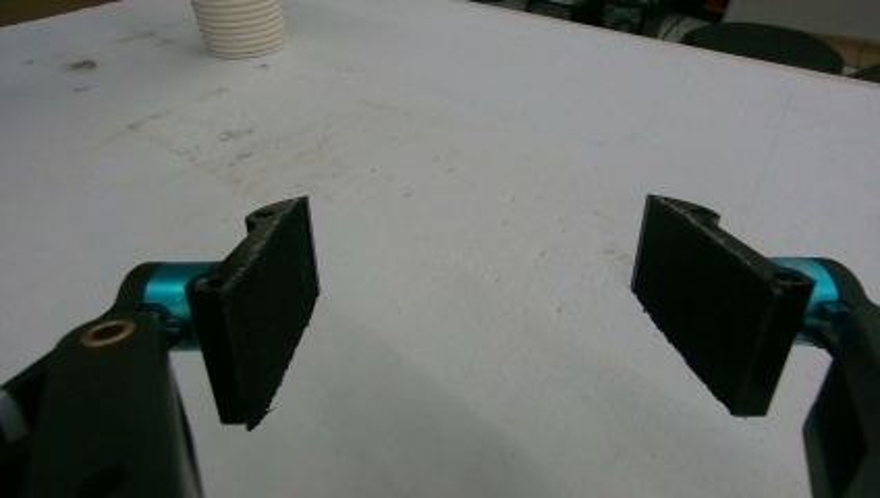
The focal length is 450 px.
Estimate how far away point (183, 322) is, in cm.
7.9
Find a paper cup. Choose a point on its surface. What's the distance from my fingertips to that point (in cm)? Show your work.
Where the fingertips would meet: at (475, 274), depth ≈ 11.2 cm
Paper cup: at (243, 30), depth ≈ 37.9 cm
Ahead = object depth - fingertip depth = 37.9 - 11.2 = 26.7 cm
Right of the fingertips ≈ -17.4 cm
Down from the fingertips ≈ -19.1 cm
Distance = √(ahead² + right² + down²) = √(26.7² + (-17.4)² + (-19.1)²) = 37.2 cm
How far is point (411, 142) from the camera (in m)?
0.284
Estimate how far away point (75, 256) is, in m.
0.213
